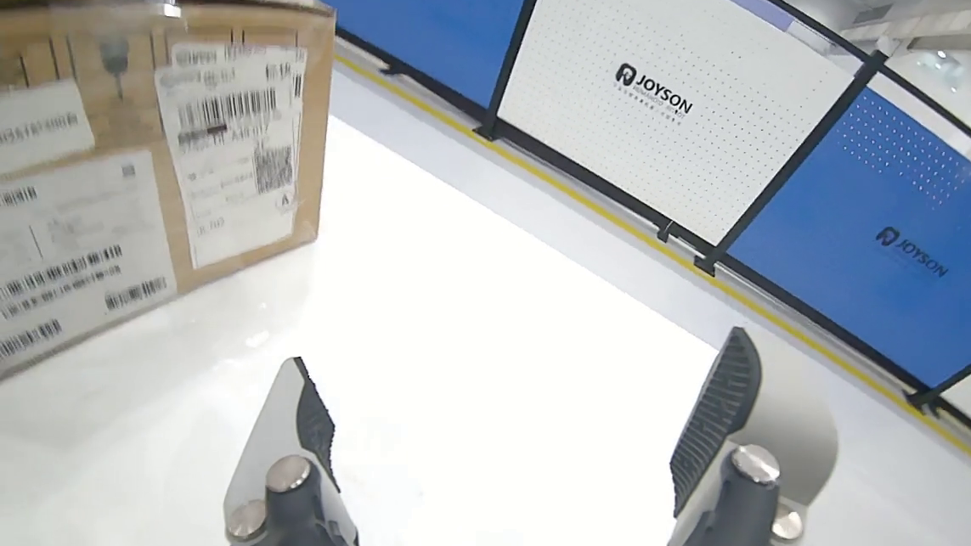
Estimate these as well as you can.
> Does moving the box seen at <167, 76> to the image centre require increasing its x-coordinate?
yes
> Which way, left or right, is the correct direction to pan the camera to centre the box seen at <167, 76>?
left
